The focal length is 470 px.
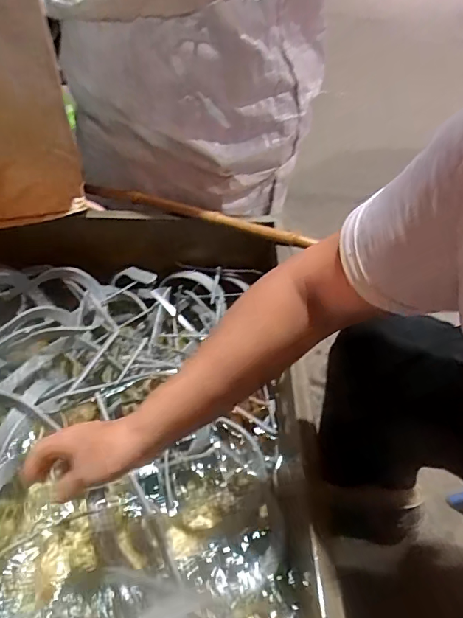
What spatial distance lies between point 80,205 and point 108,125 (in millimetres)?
166

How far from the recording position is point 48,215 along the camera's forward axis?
80.2 cm

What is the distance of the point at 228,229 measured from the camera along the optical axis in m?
0.80

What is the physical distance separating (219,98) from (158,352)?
420mm

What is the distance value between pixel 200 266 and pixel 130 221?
155 millimetres

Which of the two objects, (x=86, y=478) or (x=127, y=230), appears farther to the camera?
(x=127, y=230)

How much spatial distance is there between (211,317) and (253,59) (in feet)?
1.32

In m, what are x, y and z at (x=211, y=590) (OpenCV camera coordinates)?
(-0.023, 0.311, 0.505)

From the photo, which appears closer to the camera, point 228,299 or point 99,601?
point 99,601

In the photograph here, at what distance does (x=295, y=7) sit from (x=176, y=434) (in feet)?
2.18

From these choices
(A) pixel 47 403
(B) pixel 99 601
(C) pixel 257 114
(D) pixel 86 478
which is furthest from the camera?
(C) pixel 257 114

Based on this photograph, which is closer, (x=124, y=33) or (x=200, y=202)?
(x=124, y=33)

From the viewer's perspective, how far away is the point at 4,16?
0.67 m

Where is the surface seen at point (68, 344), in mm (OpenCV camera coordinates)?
(-266, 58, 734)

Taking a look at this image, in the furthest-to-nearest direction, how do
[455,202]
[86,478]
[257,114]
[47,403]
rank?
[257,114], [47,403], [86,478], [455,202]

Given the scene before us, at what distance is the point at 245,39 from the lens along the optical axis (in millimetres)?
675

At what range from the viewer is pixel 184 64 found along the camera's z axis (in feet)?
2.33

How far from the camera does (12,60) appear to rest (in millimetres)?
752

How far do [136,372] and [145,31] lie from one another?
493mm

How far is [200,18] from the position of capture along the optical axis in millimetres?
646

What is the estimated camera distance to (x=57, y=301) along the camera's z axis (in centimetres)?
81.8

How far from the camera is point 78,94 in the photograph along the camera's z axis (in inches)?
33.11

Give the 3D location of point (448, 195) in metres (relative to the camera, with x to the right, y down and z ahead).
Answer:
(0.109, -0.058, 0.249)
